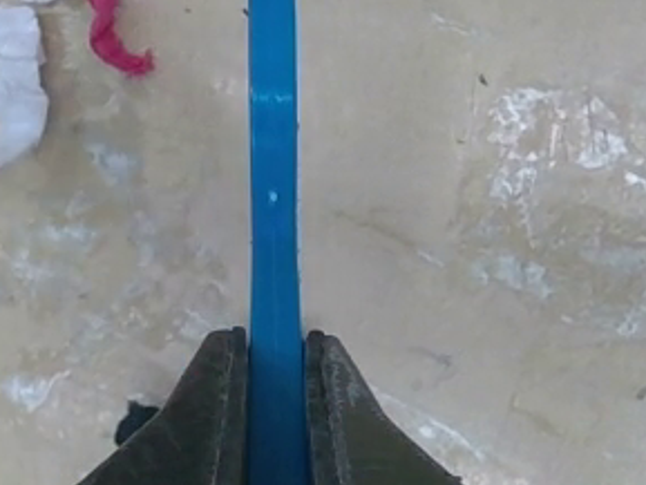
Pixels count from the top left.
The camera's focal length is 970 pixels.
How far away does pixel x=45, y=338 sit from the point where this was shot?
Approximately 0.397 metres.
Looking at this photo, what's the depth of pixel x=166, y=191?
Roughly 0.382 metres from the viewpoint.
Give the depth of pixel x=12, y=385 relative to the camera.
Depth: 0.402 metres.
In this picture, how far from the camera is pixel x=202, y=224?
0.379 metres.
